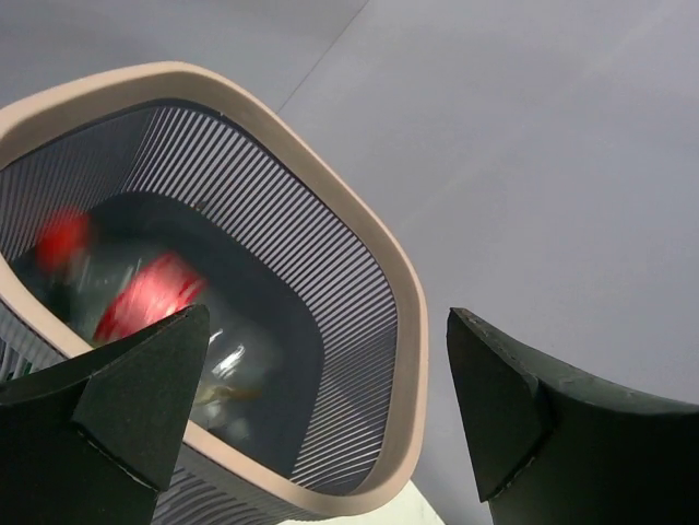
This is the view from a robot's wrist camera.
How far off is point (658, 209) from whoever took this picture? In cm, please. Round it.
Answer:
46 centimetres
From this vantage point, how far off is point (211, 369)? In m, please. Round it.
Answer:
0.37 metres
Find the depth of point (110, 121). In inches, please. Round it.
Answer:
10 inches
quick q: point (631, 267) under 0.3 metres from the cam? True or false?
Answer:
False
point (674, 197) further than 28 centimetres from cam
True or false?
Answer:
True
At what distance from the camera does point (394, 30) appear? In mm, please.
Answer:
530 millimetres
